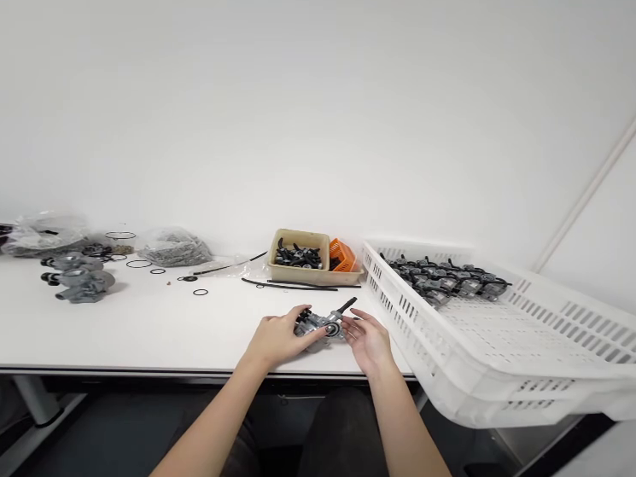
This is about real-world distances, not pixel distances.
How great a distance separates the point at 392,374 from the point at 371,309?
0.25 meters

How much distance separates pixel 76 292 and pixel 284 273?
0.40 m

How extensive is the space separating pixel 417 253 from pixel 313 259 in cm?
36.8

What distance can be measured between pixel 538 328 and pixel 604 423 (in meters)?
0.26

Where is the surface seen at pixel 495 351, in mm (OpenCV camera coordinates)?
(347, 290, 468)

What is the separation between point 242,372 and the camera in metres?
0.34

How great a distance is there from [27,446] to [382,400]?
1168mm

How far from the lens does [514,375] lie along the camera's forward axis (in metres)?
0.26

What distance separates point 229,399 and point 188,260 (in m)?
0.51

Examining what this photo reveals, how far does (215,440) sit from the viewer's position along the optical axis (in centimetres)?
26.2

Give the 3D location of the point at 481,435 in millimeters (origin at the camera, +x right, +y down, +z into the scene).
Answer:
(678, 1076, 948)

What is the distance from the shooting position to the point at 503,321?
599mm

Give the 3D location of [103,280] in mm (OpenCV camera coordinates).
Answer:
(-405, 107, 523)

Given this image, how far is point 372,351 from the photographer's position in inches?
14.85

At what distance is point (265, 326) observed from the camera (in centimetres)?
41.6

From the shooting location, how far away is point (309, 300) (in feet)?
1.99

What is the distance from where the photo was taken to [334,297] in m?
0.64

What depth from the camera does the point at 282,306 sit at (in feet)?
1.89
